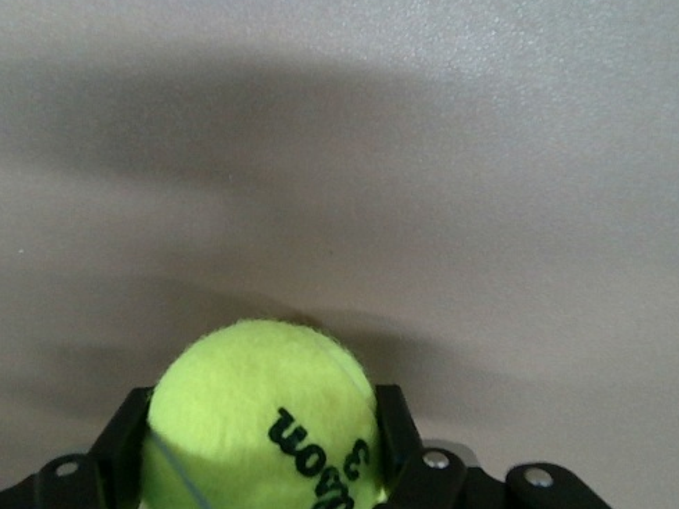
How far from the camera would you say the point at [499, 273] is? No need to be exact. Answer in a sentence. The camera is separated from the point at [499, 273] by 160 mm.
What's the distance from my viewpoint to the point at [178, 391]? No need to be exact. Answer in a sentence. The estimated depth of the point at [178, 391] from the camera is 129 mm.
Need depth of the point at [456, 33] from the camera. No need to be exact. Answer in a sentence. The picture puts the point at [456, 33] at a depth of 140 mm.
